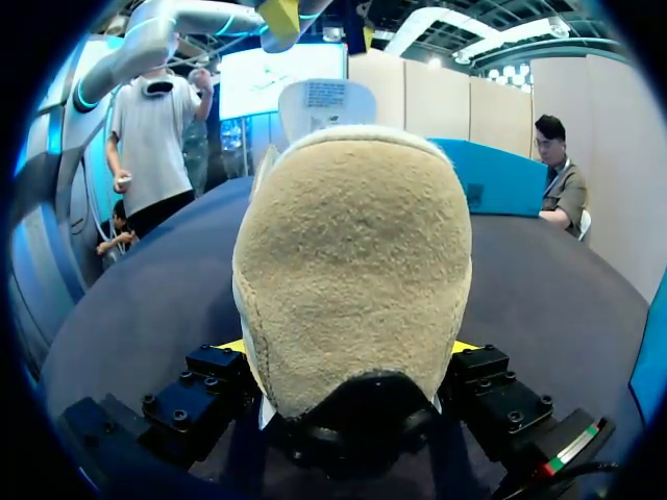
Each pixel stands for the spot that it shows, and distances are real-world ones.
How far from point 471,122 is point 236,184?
2.52 meters

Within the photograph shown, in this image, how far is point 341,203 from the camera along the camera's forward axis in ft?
0.17

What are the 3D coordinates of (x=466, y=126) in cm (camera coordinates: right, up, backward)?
(134.5, 147.6, -191.3)

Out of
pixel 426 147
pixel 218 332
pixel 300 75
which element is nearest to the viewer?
pixel 426 147

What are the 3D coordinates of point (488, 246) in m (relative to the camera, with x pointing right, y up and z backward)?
(0.194, 0.014, -0.259)

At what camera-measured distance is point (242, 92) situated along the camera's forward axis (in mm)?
1274

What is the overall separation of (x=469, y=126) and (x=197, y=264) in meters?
2.75

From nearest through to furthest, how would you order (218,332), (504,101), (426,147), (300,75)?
(426,147), (218,332), (300,75), (504,101)

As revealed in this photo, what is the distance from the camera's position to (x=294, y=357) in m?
0.06

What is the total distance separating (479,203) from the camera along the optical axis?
37.1 centimetres

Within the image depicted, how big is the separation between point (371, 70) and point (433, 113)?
0.79 meters

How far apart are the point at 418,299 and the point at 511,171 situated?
47.1 centimetres

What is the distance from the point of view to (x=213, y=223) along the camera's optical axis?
1.125 feet

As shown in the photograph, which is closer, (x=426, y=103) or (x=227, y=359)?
(x=227, y=359)

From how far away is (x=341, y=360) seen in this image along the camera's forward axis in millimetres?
55

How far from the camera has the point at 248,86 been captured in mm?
1264

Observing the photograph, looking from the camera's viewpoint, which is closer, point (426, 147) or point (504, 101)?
point (426, 147)

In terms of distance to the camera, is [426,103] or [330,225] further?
[426,103]

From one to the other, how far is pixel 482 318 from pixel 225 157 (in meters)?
2.34

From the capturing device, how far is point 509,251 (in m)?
0.25

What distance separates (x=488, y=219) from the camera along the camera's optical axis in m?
0.36

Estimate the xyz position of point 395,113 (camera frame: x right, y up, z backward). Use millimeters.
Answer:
(464, 1403, -1786)

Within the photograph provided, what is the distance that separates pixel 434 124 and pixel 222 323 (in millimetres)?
2476
